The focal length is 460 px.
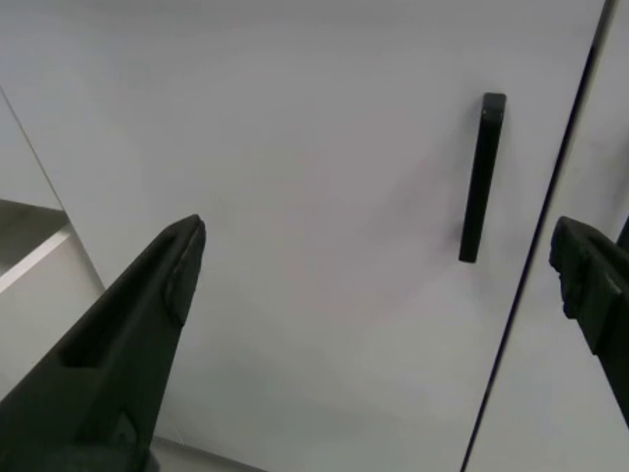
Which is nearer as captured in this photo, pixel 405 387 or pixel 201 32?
pixel 201 32

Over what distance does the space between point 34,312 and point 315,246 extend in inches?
11.22

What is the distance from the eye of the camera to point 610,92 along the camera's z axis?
0.692 feet

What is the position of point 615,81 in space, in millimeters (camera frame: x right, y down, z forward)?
(144, -74, 207)

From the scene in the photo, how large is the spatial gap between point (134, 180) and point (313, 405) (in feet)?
0.953

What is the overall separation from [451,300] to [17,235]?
2.085ft

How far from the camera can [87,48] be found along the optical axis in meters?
0.299

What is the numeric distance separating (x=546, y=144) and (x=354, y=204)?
12.0cm

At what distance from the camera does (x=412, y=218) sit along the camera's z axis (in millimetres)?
289

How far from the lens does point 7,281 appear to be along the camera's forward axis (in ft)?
1.350

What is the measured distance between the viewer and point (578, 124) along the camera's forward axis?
225 millimetres

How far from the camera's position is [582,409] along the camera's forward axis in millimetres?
355

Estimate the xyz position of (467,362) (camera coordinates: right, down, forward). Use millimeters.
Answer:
(125, 103, 361)

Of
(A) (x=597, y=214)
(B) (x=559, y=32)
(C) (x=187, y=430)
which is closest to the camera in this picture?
(B) (x=559, y=32)

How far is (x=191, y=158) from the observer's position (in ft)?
1.067

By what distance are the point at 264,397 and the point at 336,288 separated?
22.2cm

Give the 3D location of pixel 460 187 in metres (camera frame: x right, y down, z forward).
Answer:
(0.086, -0.028, 0.263)

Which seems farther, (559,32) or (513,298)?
(513,298)

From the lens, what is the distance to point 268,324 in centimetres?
41.9

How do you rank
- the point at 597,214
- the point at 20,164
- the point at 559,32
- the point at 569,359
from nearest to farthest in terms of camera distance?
the point at 559,32, the point at 597,214, the point at 569,359, the point at 20,164

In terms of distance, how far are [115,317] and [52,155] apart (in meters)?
0.348

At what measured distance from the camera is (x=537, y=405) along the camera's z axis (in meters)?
0.370

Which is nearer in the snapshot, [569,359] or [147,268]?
[147,268]
